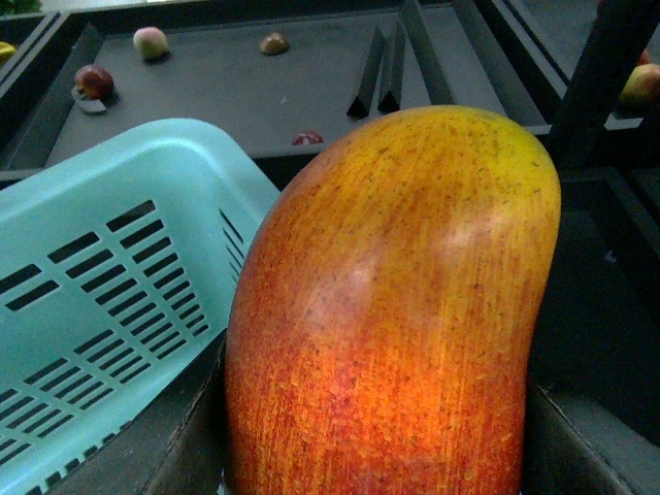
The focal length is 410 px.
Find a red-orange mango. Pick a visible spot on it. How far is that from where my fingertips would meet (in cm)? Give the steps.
Where the fingertips would meet: pixel (362, 344), depth ≈ 10.0 cm
Red-orange mango: pixel (397, 321), depth ≈ 5.9 cm
Ahead = object depth − fingertip depth = 5.9 − 10.0 = -4.1 cm
Right of the fingertips ≈ 0.2 cm
Down from the fingertips ≈ -1.3 cm
Straight-line distance = √(ahead² + right² + down²) = √((-4.1)² + 0.2² + (-1.3)²) = 4.3 cm
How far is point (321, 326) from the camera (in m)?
0.061
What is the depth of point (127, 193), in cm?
20.0
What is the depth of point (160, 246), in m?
0.240
